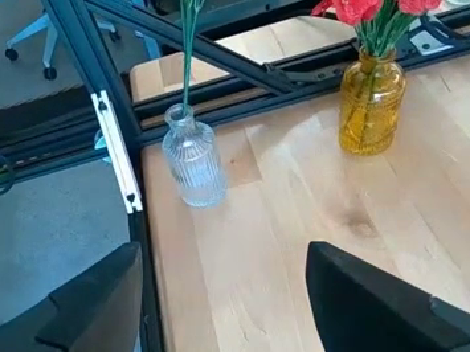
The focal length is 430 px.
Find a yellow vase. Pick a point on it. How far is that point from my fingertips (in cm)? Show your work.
Where the fingertips would meet: pixel (225, 262), depth ~ 10.9 cm
Yellow vase: pixel (375, 78), depth ~ 44.1 cm
Ahead = object depth - fingertip depth = 44.1 - 10.9 = 33.2 cm
Right of the fingertips ~ 18.7 cm
Down from the fingertips ~ -13.2 cm
Straight-line distance = sqrt(ahead**2 + right**2 + down**2) = sqrt(33.2**2 + 18.7**2 + (-13.2)**2) = 40.3 cm
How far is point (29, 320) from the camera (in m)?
0.066
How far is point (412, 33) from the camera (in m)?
0.548
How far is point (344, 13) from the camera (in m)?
0.280
